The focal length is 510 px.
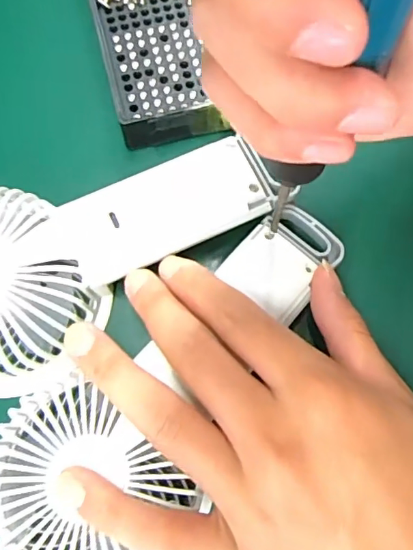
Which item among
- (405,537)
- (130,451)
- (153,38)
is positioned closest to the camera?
(405,537)

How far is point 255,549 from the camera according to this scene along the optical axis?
16.9 cm

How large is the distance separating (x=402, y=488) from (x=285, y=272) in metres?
0.095

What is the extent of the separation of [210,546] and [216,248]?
0.119 metres

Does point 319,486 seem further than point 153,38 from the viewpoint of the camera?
No

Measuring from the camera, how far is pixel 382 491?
0.514 feet

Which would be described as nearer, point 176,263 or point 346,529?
point 346,529

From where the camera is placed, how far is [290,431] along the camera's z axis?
6.49 inches

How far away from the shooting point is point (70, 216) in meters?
0.219

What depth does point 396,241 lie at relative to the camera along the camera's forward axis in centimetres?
23.6

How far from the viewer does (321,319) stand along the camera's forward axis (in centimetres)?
21.3

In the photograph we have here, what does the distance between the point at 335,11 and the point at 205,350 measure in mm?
120

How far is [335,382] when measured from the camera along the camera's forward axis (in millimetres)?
168

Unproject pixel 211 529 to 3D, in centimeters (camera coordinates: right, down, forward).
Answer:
(0.2, 8.5, 17.0)

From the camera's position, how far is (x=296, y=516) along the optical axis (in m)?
0.162

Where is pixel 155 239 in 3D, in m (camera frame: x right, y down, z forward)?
(-0.022, -0.015, 0.224)

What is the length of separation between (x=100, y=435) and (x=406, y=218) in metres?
0.165

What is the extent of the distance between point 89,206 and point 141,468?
0.110 metres

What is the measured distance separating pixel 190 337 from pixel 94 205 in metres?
0.077

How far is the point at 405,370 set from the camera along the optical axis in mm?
228

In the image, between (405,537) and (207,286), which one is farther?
(207,286)

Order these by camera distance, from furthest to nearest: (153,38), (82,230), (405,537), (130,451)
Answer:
(153,38) > (82,230) > (130,451) > (405,537)

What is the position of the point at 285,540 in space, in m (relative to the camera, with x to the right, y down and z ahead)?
(0.026, 0.087, 0.165)
